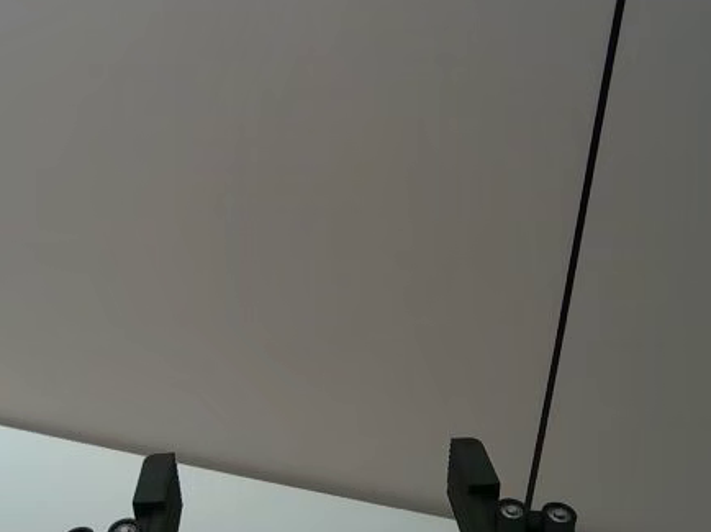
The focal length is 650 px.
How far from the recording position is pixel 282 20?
367 mm

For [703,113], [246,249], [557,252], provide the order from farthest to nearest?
[246,249]
[557,252]
[703,113]

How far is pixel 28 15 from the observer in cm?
40.4

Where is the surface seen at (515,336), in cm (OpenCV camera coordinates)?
(9.5, 4.3, 39.3)

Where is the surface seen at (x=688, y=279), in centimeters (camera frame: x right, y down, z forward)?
(17.6, 0.8, 35.8)

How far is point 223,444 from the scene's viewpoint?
18.91 inches

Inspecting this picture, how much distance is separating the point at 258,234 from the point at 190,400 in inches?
5.84

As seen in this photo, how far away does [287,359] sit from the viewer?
0.440 meters

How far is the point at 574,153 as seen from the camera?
0.352 metres

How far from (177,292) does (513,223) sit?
0.229m

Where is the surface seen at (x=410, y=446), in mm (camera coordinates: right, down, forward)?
(37, 122, 436)

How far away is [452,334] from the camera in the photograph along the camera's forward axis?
0.403 metres

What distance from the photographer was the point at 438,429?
42.7cm

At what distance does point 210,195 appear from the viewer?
41.5 cm

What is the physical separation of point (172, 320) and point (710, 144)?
13.46 inches

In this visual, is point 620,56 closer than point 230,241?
Yes

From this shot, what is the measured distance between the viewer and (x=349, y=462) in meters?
0.454

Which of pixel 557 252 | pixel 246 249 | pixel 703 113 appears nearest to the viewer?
pixel 703 113

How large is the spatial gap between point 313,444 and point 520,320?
17.3cm

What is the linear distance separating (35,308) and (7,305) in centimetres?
2.8

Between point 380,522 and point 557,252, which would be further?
point 380,522

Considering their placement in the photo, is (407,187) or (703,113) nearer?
(703,113)

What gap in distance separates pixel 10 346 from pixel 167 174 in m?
0.225
